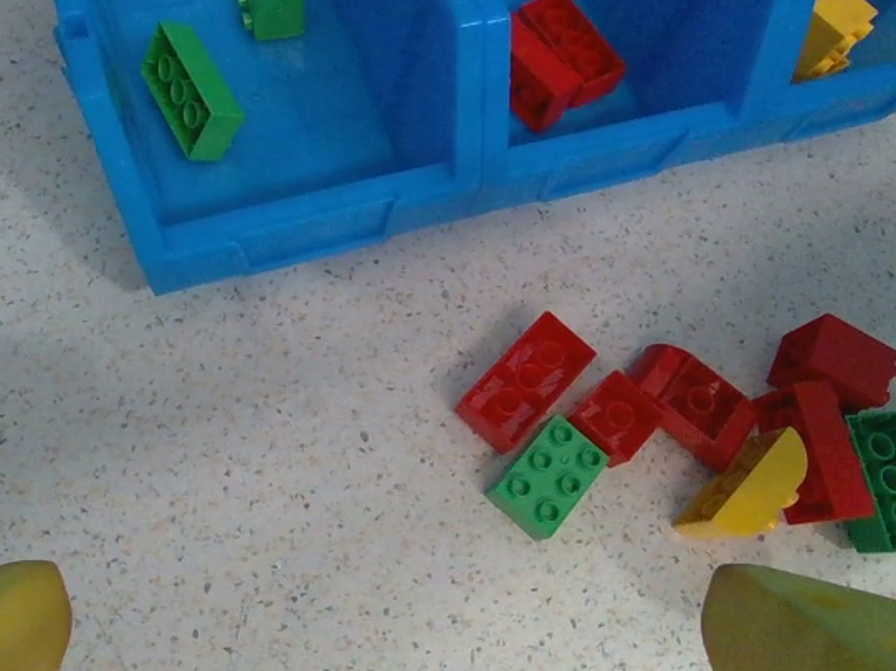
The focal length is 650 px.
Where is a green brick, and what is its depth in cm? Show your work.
Position in the image: (875, 428)
Edges: (873, 412), (873, 551)
Apparent size = 551 - 412 = 139 px
Actual size ≈ 6.7 cm
Depth = focal length · actual size / apparent size = 650 · 6.7 / 139 = 31.3 cm
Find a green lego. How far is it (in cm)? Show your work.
Position in the image: (559, 466)
Edges: (514, 520), (584, 438)
Apparent size = √((584 - 514)² + (520 - 438)²) = 108 px
Actual size ≈ 4.9 cm
Depth = focal length · actual size / apparent size = 650 · 4.9 / 108 = 29.5 cm
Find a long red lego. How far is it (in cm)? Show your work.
Position in the image: (544, 362)
Edges: (479, 434), (574, 333)
Apparent size = √((574 - 479)² + (434 - 333)²) = 139 px
Actual size ≈ 6.7 cm
Depth = focal length · actual size / apparent size = 650 · 6.7 / 139 = 31.3 cm
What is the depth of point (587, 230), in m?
0.352
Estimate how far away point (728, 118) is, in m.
0.318
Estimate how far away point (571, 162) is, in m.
0.302
